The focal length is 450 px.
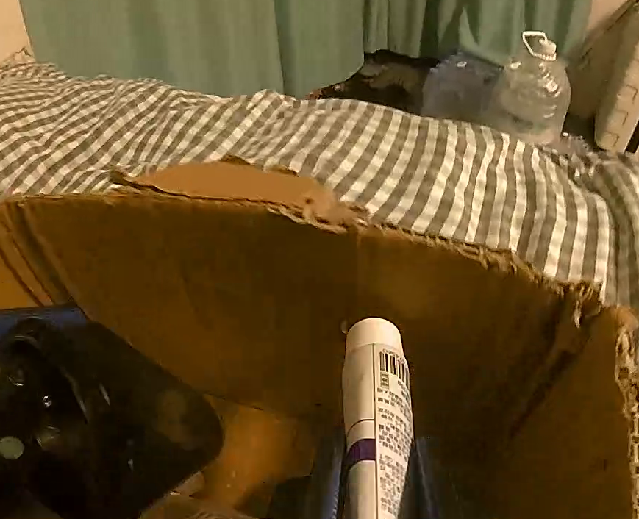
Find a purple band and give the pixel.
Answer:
(362, 451)

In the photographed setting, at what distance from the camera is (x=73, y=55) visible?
2.533 feet

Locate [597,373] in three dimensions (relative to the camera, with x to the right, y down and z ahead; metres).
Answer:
(0.078, 0.030, 0.107)

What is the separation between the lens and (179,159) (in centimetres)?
39.6

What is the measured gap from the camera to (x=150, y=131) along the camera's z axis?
43.4cm

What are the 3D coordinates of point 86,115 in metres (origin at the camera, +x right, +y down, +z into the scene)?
(-0.266, -0.170, 0.450)

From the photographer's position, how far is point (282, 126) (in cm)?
41.4

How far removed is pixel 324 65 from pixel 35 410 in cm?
176.2

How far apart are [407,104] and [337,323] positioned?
1.638 metres

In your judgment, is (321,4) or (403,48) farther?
(403,48)

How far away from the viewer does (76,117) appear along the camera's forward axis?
44.4 cm

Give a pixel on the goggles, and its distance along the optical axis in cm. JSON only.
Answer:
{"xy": [116, 432], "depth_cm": 9.9}

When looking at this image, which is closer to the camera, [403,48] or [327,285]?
[327,285]

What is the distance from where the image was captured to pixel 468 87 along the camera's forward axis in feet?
4.856

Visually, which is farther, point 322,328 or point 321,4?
point 321,4

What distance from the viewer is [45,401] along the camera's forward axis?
10.2 cm

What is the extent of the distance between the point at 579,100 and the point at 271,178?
1995 millimetres

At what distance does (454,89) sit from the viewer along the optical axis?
150.6cm

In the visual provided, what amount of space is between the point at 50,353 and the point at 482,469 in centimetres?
19.0
